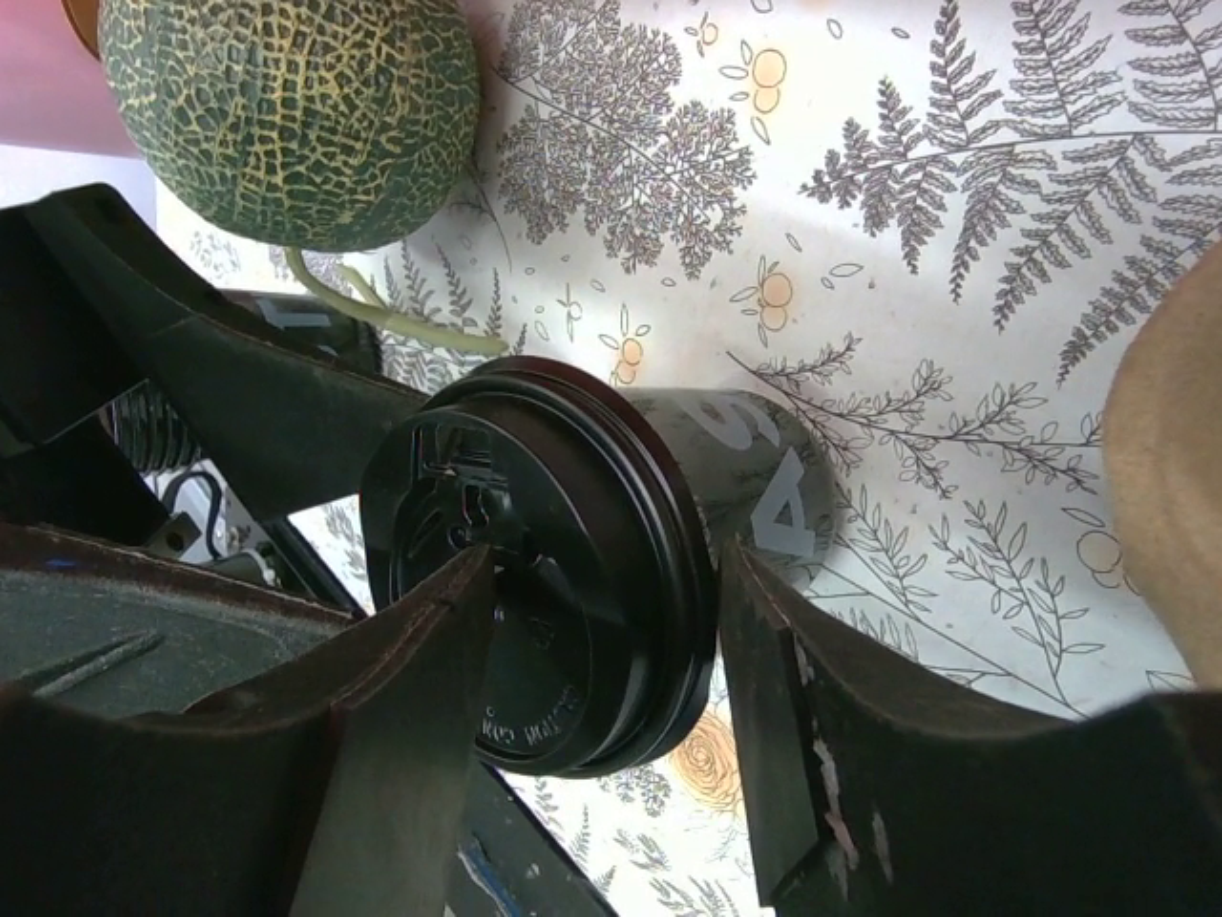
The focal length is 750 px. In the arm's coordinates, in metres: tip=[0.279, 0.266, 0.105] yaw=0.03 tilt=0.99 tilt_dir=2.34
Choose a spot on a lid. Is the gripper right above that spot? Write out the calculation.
Lid: at (573, 488)
Where the gripper would land: (705, 531)
Error right in the picture ≈ 0.003 m
Error up in the picture ≈ 0.018 m
Picture right, in the arm's axes = (cos(yaw), sin(yaw)) = (cos(0.03), sin(0.03)) = (1.000, 0.030)
Picture up, in the arm's axes = (-sin(yaw), cos(yaw)) = (-0.030, 1.000)
Move = error right * picture right + error up * picture up = 0.003 * (1.000, 0.030) + 0.018 * (-0.030, 1.000) = (0.002, 0.018) m
Target = tip + move = (0.279, 0.266) + (0.002, 0.018) = (0.281, 0.284) m
Distance to move = sqrt(0.002^2 + 0.018^2) = 0.018 m
Lined up (within 0.02 m)? 0.018 < 0.02, so yes
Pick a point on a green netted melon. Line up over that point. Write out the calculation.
Green netted melon: at (287, 96)
Where the gripper would land: (705, 531)
Error right in the picture ≈ -0.131 m
Error up in the picture ≈ 0.111 m
Picture right, in the arm's axes = (cos(yaw), sin(yaw)) = (cos(0.03), sin(0.03)) = (1.000, 0.030)
Picture up, in the arm's axes = (-sin(yaw), cos(yaw)) = (-0.030, 1.000)
Move = error right * picture right + error up * picture up = -0.131 * (1.000, 0.030) + 0.111 * (-0.030, 1.000) = (-0.134, 0.107) m
Target = tip + move = (0.279, 0.266) + (-0.134, 0.107) = (0.145, 0.373) m
Distance to move = sqrt((-0.134)^2 + 0.107^2) = 0.171 m
Lined up before moving (within 0.02 m)? 0.171 >= 0.02, so no
